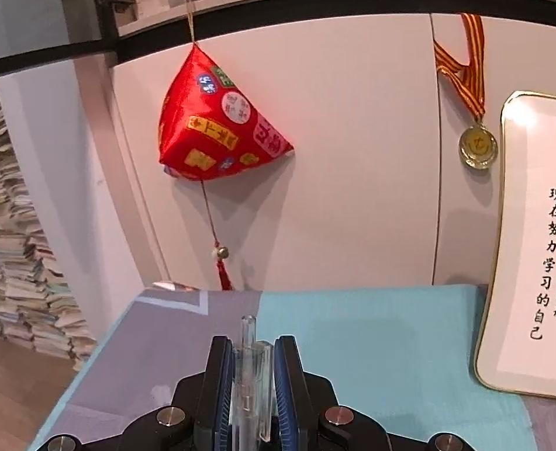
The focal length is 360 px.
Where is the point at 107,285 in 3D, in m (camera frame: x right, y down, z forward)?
(-0.361, 0.125, 0.695)

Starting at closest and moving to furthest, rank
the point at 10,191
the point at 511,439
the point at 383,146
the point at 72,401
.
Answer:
1. the point at 511,439
2. the point at 72,401
3. the point at 383,146
4. the point at 10,191

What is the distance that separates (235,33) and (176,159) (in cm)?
23.1

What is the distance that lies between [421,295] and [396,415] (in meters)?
0.158

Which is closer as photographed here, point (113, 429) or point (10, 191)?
point (113, 429)

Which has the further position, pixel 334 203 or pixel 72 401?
pixel 334 203

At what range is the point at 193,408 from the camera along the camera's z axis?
0.080 meters

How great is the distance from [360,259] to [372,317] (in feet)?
0.888

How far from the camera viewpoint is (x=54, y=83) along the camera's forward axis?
19.66 inches

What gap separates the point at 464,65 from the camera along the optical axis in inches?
16.49

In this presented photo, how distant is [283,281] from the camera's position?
2.213 feet

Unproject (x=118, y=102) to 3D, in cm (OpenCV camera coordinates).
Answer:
(-27.6, -22.3, 56.7)

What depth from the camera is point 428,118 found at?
488 mm

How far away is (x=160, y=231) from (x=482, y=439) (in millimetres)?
629

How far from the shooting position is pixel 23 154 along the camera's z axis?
58.2cm

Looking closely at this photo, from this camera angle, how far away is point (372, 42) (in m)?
0.456

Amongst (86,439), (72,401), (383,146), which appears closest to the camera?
(86,439)

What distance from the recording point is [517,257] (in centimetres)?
23.8

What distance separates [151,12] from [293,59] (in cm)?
31.1

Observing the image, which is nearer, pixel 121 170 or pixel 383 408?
pixel 383 408

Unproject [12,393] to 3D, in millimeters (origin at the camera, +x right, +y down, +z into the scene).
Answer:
(-920, 571, 899)

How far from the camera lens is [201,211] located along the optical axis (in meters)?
0.638

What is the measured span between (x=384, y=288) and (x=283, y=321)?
122 mm
